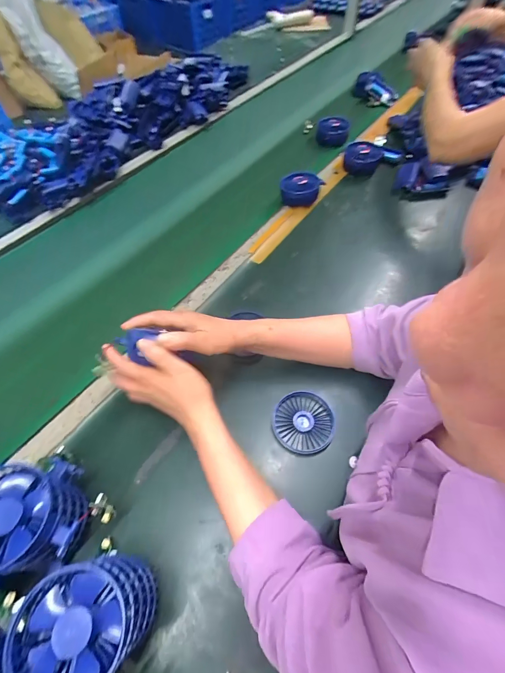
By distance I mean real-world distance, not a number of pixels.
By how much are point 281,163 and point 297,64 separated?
0.625 metres

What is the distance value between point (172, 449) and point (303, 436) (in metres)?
0.183

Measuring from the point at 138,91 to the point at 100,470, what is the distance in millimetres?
967

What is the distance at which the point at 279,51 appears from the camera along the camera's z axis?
1152 mm

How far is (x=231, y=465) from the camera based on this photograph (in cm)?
36.7

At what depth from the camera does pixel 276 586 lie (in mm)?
304

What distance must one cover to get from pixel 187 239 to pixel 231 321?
0.421m

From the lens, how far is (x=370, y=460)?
0.327m

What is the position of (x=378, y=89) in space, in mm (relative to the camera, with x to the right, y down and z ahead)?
(381, -750, 974)

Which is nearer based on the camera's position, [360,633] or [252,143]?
[360,633]

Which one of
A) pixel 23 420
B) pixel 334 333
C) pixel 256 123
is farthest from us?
pixel 256 123

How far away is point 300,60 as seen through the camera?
45.38 inches

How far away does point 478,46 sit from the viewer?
0.862m

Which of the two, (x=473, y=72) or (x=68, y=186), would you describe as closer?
(x=68, y=186)

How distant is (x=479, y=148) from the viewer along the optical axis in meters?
0.590

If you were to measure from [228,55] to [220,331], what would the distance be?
1.344 meters

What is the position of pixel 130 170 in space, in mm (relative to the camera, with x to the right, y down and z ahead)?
(-312, -425, 820)

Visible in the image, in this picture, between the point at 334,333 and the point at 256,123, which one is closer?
the point at 334,333

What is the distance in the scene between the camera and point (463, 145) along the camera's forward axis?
580 mm

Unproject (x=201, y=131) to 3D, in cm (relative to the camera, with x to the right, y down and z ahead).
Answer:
(-14.6, -58.3, 91.3)

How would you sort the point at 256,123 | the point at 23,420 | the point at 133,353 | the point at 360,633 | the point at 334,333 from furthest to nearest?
the point at 256,123 → the point at 23,420 → the point at 334,333 → the point at 133,353 → the point at 360,633

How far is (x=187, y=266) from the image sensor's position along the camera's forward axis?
776mm

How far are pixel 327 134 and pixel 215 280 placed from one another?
54.8 cm
